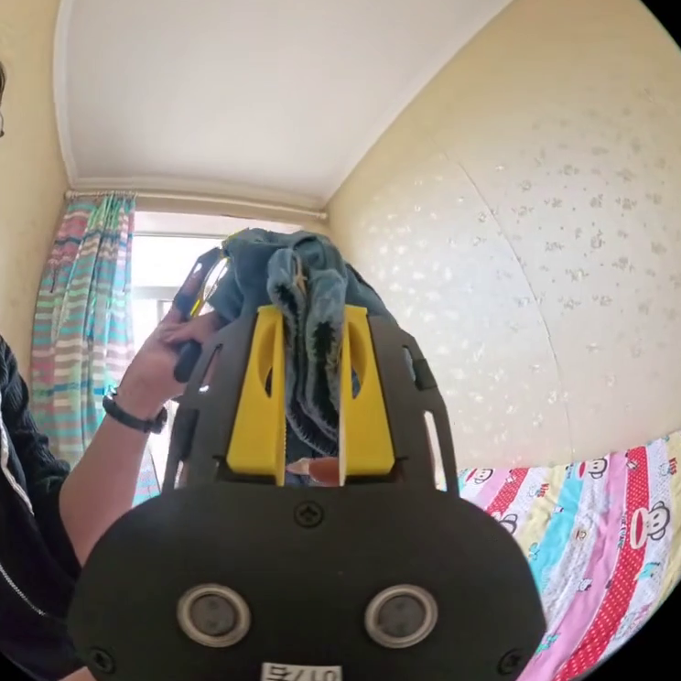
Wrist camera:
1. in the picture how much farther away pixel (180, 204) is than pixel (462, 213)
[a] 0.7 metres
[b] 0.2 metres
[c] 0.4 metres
[b] 0.2 metres
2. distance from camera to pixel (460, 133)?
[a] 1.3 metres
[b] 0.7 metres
[a] 1.3 metres
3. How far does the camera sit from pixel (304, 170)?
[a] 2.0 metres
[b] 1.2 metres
[a] 2.0 metres
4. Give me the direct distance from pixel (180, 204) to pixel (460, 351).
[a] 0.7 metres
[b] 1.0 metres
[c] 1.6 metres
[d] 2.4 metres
[d] 2.4 metres
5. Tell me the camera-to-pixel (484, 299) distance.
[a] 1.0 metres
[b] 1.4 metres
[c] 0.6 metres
[b] 1.4 metres
